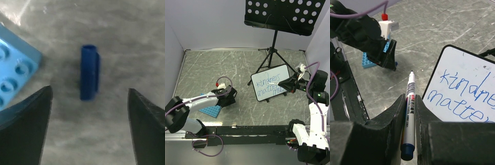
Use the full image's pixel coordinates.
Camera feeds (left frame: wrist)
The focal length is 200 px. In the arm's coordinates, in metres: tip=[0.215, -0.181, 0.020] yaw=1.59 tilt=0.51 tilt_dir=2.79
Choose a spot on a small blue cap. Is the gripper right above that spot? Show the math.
Small blue cap: at (89, 72)
Spot straight below the gripper: (89, 90)
Gap right in the picture ≈ 0.000 m
Gap up in the picture ≈ 0.015 m
Picture right, in the arm's axes = (cos(yaw), sin(yaw)) = (cos(1.59), sin(1.59)) = (-0.019, 1.000)
Picture up, in the arm's axes = (-sin(yaw), cos(yaw)) = (-1.000, -0.019)
Move = gap right · picture right + gap up · picture up = 0.000 · (-0.019, 1.000) + 0.015 · (-1.000, -0.019) = (-0.015, 0.000) m
New position = tip + move = (0.215, -0.181) + (-0.015, 0.000) = (0.200, -0.181) m
Length of the move = √((-0.015)² + 0.000²) = 0.015 m
Lined up (within 0.02 m)? 0.015 < 0.02, so yes
